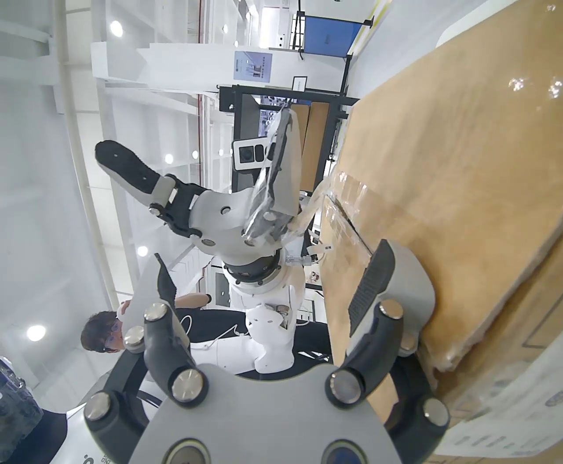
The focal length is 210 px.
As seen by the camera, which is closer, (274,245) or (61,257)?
(274,245)

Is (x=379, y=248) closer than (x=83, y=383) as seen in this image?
Yes

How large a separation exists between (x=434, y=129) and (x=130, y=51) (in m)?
4.757

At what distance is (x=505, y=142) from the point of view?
62 mm

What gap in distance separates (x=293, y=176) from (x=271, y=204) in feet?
0.071

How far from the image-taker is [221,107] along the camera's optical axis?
3276 mm

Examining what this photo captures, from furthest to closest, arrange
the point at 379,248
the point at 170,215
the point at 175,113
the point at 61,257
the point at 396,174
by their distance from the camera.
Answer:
the point at 175,113 > the point at 61,257 > the point at 170,215 > the point at 396,174 > the point at 379,248

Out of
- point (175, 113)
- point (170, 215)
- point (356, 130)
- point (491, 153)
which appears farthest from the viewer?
point (175, 113)

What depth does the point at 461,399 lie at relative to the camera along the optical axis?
72mm

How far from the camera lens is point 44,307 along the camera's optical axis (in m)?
2.645

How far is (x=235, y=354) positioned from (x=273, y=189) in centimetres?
51.2

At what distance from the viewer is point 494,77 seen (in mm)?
67

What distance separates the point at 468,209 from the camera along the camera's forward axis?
2.98 inches

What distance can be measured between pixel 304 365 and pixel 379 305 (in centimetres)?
87.4

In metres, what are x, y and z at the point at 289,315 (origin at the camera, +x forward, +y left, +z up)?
(0.312, -0.018, -0.124)

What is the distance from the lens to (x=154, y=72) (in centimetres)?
330.5

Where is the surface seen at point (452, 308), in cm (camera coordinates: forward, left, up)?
(7.6, -6.5, -2.8)

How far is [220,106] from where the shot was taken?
3.268 meters

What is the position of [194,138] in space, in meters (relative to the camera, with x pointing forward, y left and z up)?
(4.919, 1.933, 2.154)

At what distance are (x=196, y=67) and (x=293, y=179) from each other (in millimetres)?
4193

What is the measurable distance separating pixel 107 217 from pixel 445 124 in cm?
448.7

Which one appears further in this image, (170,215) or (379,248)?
(170,215)

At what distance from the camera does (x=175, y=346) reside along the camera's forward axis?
0.069 meters
